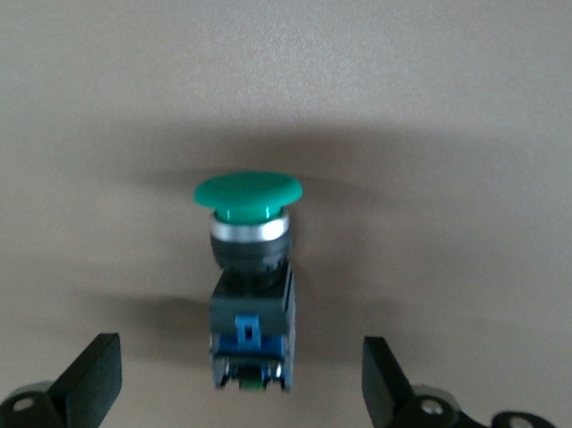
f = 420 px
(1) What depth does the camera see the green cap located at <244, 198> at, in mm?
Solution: 137 mm
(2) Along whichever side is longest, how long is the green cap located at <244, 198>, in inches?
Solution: 1.4 in
